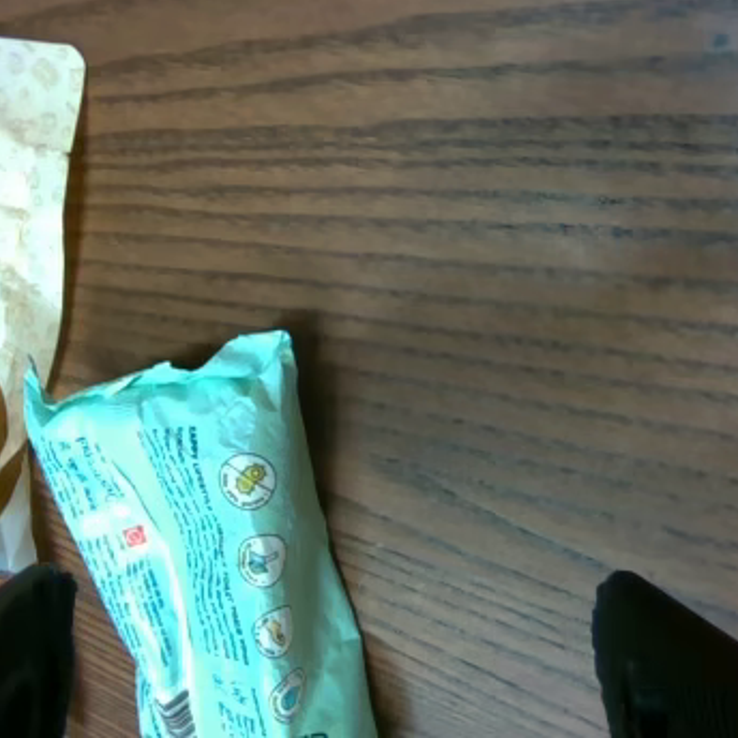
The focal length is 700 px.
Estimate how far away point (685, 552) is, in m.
0.147
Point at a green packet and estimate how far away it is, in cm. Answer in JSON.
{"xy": [170, 449], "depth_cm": 15.6}
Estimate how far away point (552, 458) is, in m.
0.154
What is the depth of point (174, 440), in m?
0.156
